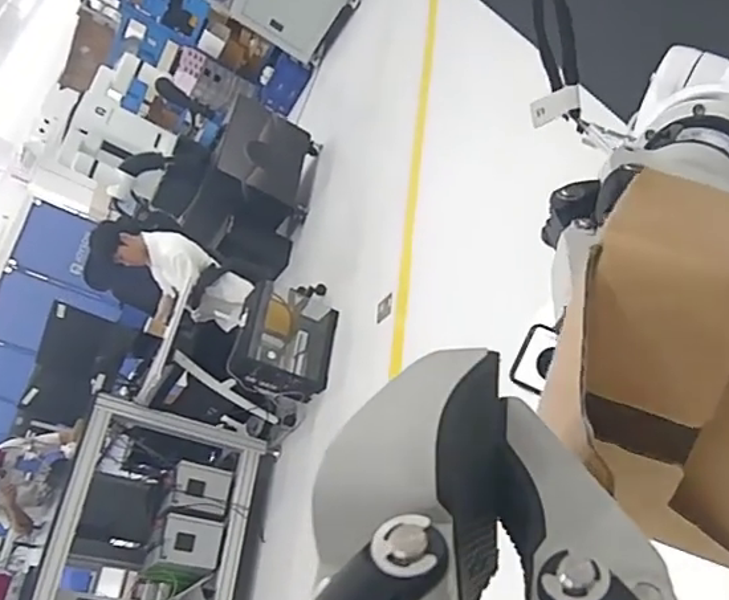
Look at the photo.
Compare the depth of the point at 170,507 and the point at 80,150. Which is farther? the point at 80,150
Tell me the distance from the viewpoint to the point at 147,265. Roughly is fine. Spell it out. twelve feet
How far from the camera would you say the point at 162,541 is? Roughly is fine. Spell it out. ten feet
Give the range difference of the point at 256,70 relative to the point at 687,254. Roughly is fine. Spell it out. twenty-one feet
